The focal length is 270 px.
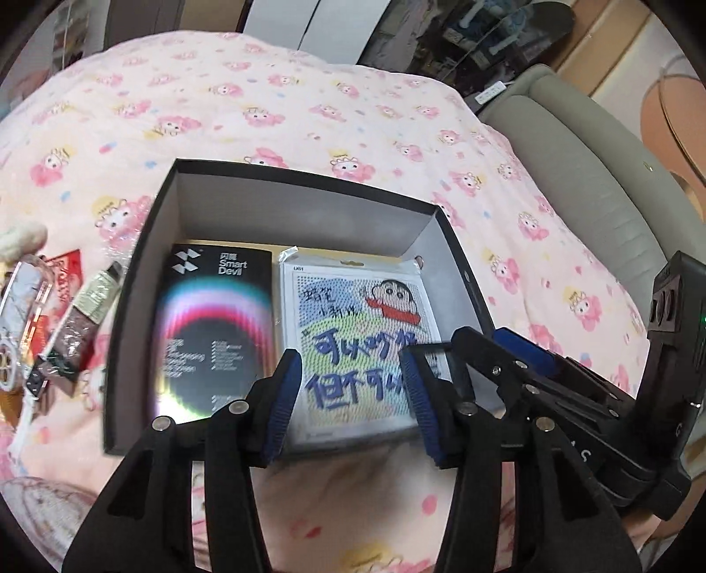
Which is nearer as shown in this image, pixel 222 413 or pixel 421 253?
pixel 222 413

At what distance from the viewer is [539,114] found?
78.5 centimetres

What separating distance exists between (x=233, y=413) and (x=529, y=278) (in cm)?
53.0

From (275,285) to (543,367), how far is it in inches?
9.24

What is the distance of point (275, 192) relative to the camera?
0.254 m

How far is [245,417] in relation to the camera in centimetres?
7.3

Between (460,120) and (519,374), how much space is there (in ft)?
2.949

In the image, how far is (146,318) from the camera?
0.167 m

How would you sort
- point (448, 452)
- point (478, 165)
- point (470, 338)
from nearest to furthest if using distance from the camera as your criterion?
point (448, 452) < point (470, 338) < point (478, 165)

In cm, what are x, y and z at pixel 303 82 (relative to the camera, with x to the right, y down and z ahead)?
(-12.8, -55.1, 57.0)

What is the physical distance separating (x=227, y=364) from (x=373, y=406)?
0.129m

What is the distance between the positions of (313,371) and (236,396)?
0.069 metres

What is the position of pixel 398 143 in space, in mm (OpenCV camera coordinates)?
(109, -339, 567)

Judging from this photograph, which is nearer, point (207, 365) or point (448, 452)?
point (448, 452)

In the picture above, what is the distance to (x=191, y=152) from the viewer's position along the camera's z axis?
0.315 metres

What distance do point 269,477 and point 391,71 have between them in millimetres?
2057

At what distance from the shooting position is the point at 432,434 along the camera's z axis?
0.244 feet

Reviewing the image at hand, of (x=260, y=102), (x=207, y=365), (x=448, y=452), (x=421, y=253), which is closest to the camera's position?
(x=448, y=452)

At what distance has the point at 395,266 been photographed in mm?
335

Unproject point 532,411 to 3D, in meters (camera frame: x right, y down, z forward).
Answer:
(0.071, 0.049, 0.081)

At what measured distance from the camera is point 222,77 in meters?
0.459

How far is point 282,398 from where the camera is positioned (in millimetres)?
89
